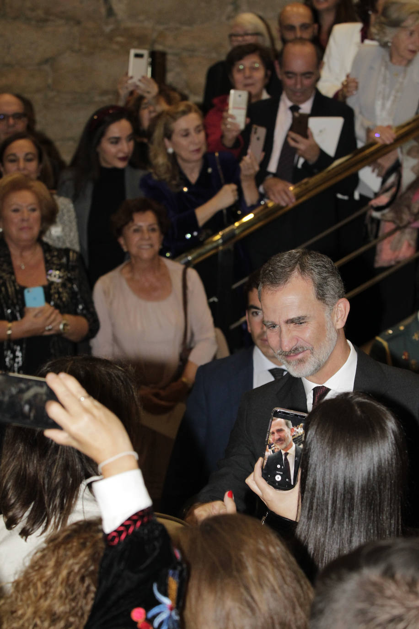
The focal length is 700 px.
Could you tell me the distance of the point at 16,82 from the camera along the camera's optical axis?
5.35 metres

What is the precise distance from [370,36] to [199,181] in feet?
4.13

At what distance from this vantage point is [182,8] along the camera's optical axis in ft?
17.9

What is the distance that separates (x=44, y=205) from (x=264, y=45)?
1.91 metres

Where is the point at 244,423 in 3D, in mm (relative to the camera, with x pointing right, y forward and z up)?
(100, 1998, -311)

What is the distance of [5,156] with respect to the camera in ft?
12.5

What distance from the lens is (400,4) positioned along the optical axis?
361 centimetres

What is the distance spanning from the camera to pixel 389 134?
3.48m

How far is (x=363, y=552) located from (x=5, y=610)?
585 mm

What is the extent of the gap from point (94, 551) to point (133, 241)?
2473mm

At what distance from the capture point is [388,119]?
3.84 m

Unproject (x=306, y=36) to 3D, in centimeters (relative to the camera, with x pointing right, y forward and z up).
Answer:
(58, 418, 166)

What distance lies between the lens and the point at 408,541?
99 cm

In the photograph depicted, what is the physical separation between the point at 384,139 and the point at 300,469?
2.49m

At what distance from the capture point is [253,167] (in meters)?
3.82

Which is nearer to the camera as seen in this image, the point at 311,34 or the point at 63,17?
the point at 311,34

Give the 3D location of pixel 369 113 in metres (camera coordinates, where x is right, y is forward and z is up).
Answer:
(0.89, 3.90, 1.12)

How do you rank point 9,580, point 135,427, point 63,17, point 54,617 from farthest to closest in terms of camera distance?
point 63,17 → point 135,427 → point 9,580 → point 54,617

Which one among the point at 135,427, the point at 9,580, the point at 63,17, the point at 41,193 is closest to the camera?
the point at 9,580

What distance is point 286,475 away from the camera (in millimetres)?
1634

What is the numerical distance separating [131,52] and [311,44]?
48.3 inches
